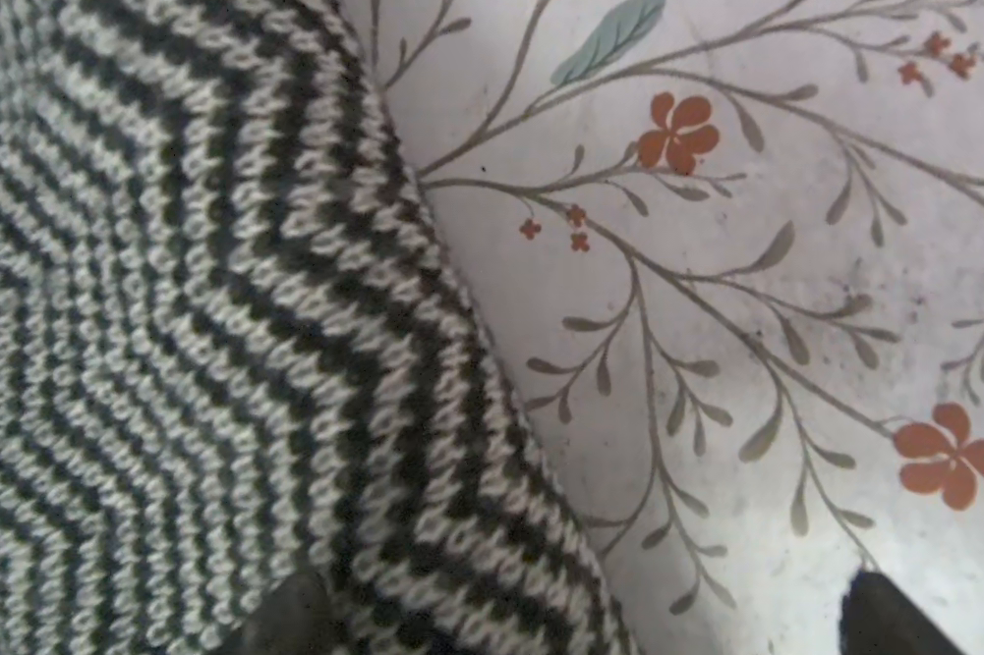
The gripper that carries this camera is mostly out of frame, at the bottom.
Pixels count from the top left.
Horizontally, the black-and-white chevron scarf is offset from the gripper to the left.
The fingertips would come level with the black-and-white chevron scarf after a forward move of 4.2 centimeters.
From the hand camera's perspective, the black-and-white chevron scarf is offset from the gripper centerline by 1.0 centimeters up.
